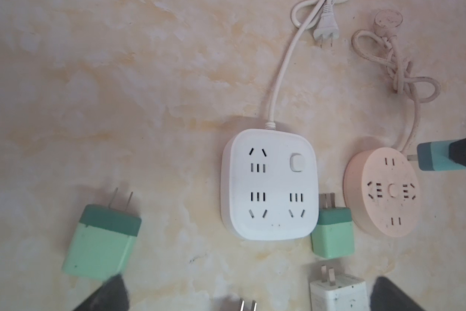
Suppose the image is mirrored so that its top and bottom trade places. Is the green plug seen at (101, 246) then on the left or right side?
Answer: left
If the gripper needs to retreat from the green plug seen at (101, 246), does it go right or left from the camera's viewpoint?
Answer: right
